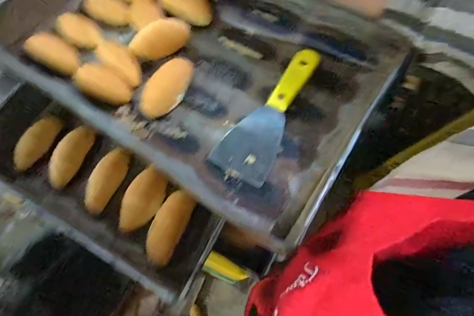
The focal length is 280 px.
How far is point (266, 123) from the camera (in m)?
0.352
